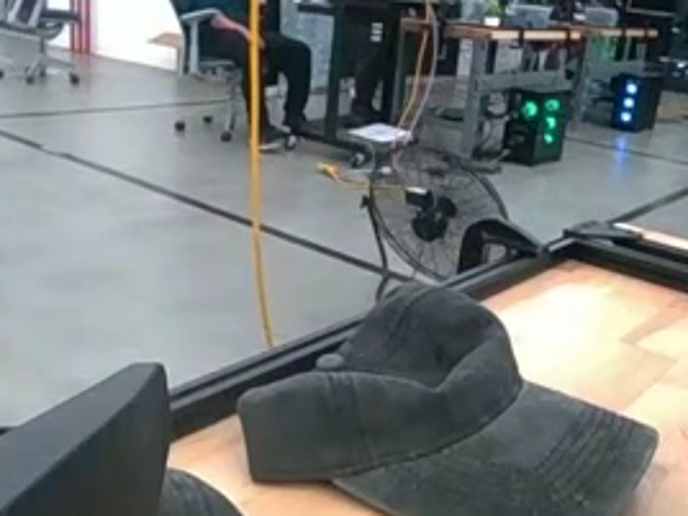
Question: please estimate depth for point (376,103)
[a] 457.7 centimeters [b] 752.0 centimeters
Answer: a

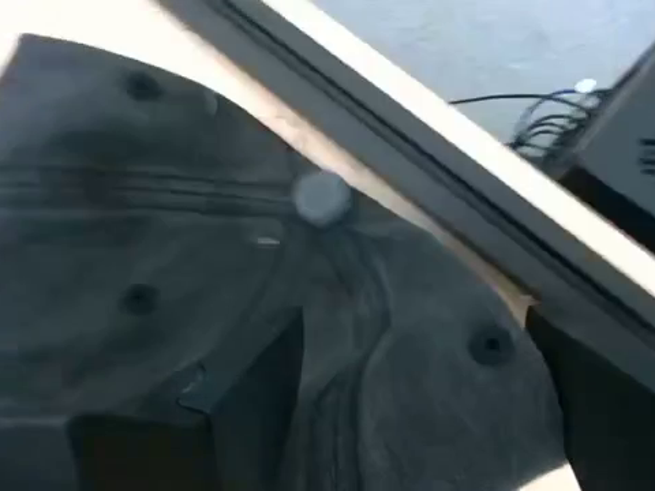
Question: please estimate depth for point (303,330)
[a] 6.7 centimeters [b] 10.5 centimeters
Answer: b

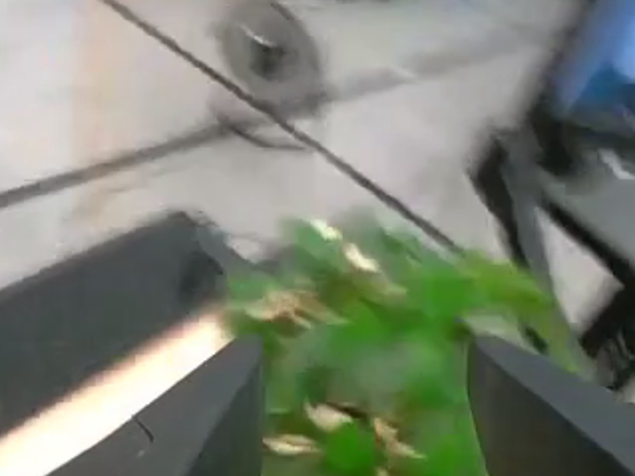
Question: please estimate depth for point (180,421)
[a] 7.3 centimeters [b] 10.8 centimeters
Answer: a

